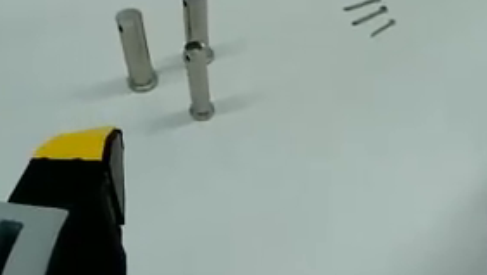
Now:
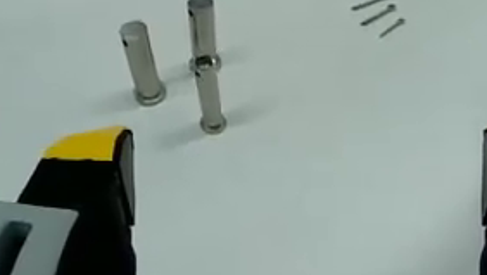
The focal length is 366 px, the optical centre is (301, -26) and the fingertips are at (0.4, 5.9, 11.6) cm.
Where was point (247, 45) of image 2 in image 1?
[241, 40]
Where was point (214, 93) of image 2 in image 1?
[203, 80]
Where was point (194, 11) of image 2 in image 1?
[188, 1]
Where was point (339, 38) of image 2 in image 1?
[332, 38]
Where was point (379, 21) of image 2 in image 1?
[370, 22]
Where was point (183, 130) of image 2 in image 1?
[173, 116]
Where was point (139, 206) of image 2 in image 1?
[128, 205]
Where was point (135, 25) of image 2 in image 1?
[130, 11]
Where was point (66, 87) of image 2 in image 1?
[61, 74]
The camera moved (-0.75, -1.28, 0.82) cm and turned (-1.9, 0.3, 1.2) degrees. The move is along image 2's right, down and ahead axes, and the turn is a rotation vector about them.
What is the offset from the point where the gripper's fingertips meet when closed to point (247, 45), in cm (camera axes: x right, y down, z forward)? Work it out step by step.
Match in image 1: (241, 40)
Lens distortion: small
With the camera's turn undone = (241, 40) rotated by (1.9, -0.3, -1.2) degrees = (241, 29)
Parallax in y = 29 - 45 = -16 px
Pixels from centre = 29 - (-26) = 55 px
Depth = (focal length * move down - pixels from centre * move ahead) / parallax = (366 * (-1.28) - 55 * 0.82) / (-16) = (-468.48 - 45.1) / (-16) = -513.58 / (-16) = 32.1 cm
Right of the camera ~ -4.8 cm
Down from the camera ~ 6.4 cm
From the fingertips = (right, down, depth) - fingertips = (-4.8, 6.4, 32.1) - (0.4, 5.9, 11.6) = (-5.2, 0.5, 20.5) cm
Is that point where the fingertips would close? no
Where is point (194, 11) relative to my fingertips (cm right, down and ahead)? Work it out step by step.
Match in image 1: (188, 1)
Lens distortion: small
With the camera's turn undone = (188, 1) rotated by (1.9, -0.3, -1.2) degrees = (187, -9)
Parallax in y = -9 - 11 = -20 px
Pixels from centre = -9 - (-26) = 17 px
Depth = (focal length * move down - pixels from centre * move ahead) / parallax = (366 * (-1.28) - 17 * 0.82) / (-20) = (-468.48 - 13.94) / (-20) = -482.42 / (-20) = 24.1 cm
Right of the camera ~ -7.3 cm
Down from the camera ~ 2.5 cm
From the fingertips = (right, down, depth) - fingertips = (-7.3, 2.5, 24.1) - (0.4, 5.9, 11.6) = (-7.7, -3.4, 12.5) cm
Is that point where the fingertips would close? no
